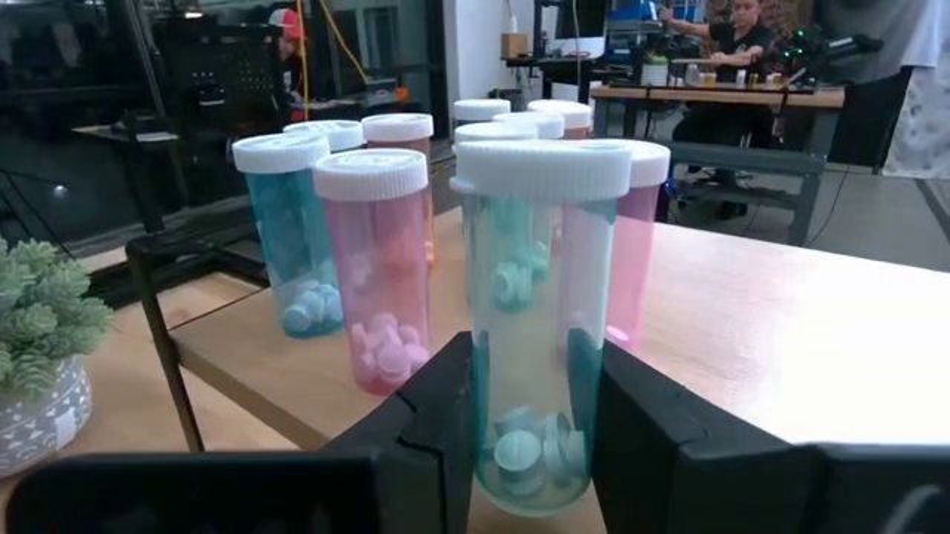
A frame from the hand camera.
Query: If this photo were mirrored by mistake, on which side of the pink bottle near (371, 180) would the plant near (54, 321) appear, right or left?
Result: right
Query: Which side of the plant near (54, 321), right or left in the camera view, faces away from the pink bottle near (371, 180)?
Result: left
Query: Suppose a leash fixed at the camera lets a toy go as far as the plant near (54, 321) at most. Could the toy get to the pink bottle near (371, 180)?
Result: yes
